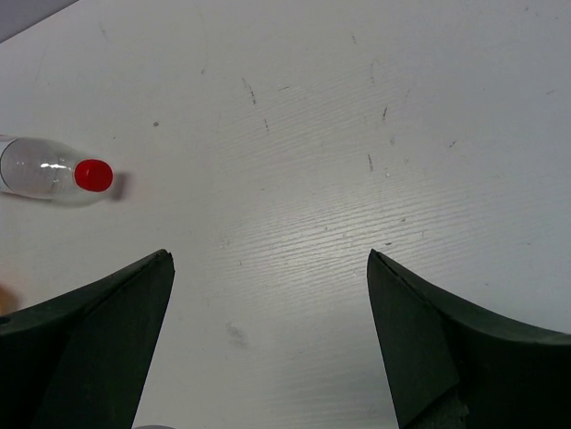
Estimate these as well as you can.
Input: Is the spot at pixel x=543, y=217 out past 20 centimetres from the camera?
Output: Yes.
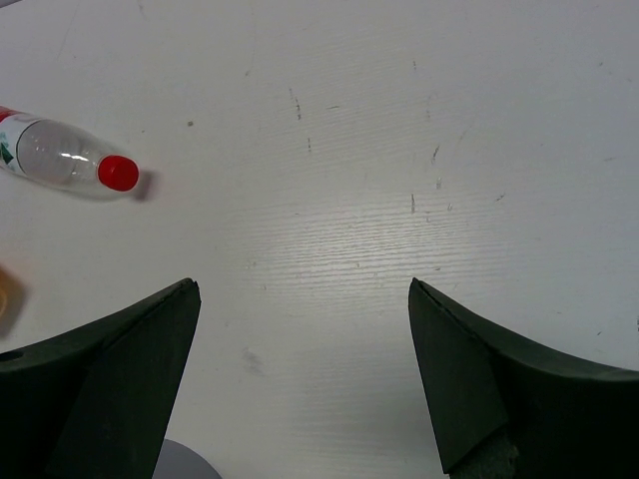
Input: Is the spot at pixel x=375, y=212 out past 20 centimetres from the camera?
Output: Yes.
